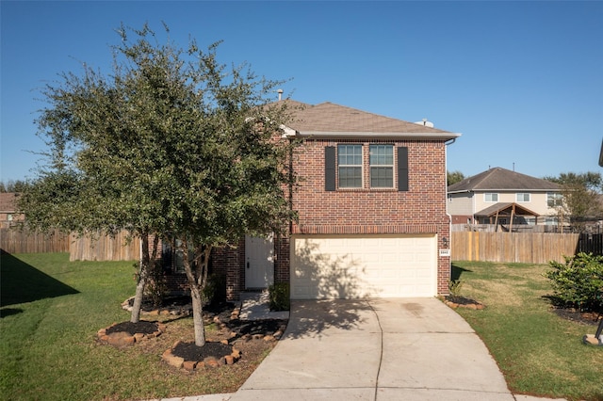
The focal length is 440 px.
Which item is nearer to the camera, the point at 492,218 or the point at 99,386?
the point at 99,386

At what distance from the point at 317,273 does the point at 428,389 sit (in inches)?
284

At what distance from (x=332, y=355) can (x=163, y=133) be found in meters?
5.25

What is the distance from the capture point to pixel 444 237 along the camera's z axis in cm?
1397

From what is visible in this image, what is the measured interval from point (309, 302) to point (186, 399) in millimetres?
7154

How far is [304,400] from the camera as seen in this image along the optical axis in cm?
657

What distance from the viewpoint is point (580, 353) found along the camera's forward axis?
28.2 feet

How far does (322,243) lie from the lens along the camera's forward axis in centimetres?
1407

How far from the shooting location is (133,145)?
7.79 m

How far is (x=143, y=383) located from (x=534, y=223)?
37.9m

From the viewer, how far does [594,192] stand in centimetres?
3409

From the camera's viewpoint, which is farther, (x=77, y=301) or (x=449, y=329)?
(x=77, y=301)

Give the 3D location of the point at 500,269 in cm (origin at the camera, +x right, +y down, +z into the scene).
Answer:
(965, 336, 2128)

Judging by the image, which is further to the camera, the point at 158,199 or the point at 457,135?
the point at 457,135

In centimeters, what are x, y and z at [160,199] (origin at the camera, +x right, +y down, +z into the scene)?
(-214, -2, 666)

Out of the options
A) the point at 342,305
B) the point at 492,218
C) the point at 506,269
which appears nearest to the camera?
the point at 342,305

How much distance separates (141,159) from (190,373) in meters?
3.75

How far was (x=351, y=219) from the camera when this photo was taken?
548 inches

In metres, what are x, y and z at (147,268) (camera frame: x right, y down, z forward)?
(-3.65, 1.62, 10.42)

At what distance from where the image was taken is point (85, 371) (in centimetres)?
765

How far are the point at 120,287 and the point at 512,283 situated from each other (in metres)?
14.7

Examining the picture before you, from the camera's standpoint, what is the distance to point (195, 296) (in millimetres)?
8633

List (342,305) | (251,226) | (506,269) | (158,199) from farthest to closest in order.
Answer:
(506,269) > (342,305) > (251,226) > (158,199)
